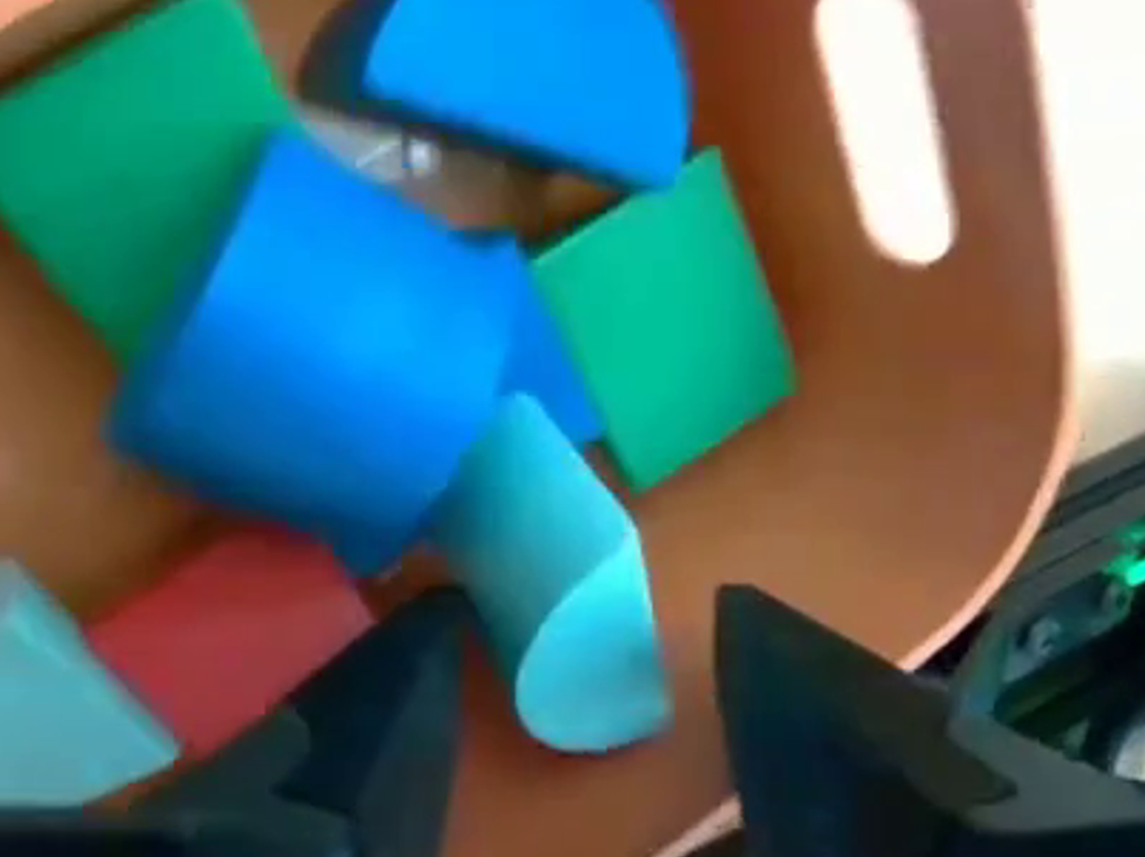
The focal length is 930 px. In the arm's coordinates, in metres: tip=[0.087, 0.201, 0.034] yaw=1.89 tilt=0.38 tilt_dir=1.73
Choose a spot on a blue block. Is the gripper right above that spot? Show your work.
Blue block: at (534, 533)
Going straight down, the gripper lands at: (586, 613)
Error right in the image ~ -0.009 m
Error up in the image ~ 0.015 m
Image right, in the arm's axes = (cos(yaw), sin(yaw)) = (cos(1.89), sin(1.89)) = (-0.314, 0.949)
Image up, in the arm's axes = (-sin(yaw), cos(yaw)) = (-0.949, -0.314)
Move = error right * image right + error up * image up = -0.009 * (-0.314, 0.949) + 0.015 * (-0.949, -0.314) = (-0.011, -0.013) m
New position = tip + move = (0.087, 0.201) + (-0.011, -0.013) = (0.076, 0.188) m
Distance to move = sqrt((-0.011)**2 + (-0.013)**2) = 0.017 m
Lined up (within 0.02 m)? 0.017 < 0.02, so yes
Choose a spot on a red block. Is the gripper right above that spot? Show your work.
Red block: at (217, 639)
Going straight down, the gripper lands at: (586, 613)
Error right in the image ~ -0.041 m
Error up in the image ~ -0.004 m
Image right, in the arm's axes = (cos(yaw), sin(yaw)) = (cos(1.89), sin(1.89)) = (-0.314, 0.949)
Image up, in the arm's axes = (-sin(yaw), cos(yaw)) = (-0.949, -0.314)
Move = error right * image right + error up * image up = -0.041 * (-0.314, 0.949) + (-0.004) * (-0.949, -0.314) = (0.017, -0.038) m
New position = tip + move = (0.087, 0.201) + (0.017, -0.038) = (0.104, 0.163) m
Distance to move = sqrt(0.017**2 + (-0.038)**2) = 0.042 m
Lined up (within 0.02 m)? 0.042 >= 0.02, so no
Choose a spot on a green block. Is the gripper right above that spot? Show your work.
Green block: at (109, 152)
Going straight down, the gripper lands at: (586, 613)
Error right in the image ~ -0.045 m
Error up in the image ~ 0.053 m
Image right, in the arm's axes = (cos(yaw), sin(yaw)) = (cos(1.89), sin(1.89)) = (-0.314, 0.949)
Image up, in the arm's axes = (-sin(yaw), cos(yaw)) = (-0.949, -0.314)
Move = error right * image right + error up * image up = -0.045 * (-0.314, 0.949) + 0.053 * (-0.949, -0.314) = (-0.036, -0.059) m
New position = tip + move = (0.087, 0.201) + (-0.036, -0.059) = (0.051, 0.142) m
Distance to move = sqrt((-0.036)**2 + (-0.059)**2) = 0.069 m
Lined up (within 0.02 m)? 0.069 >= 0.02, so no
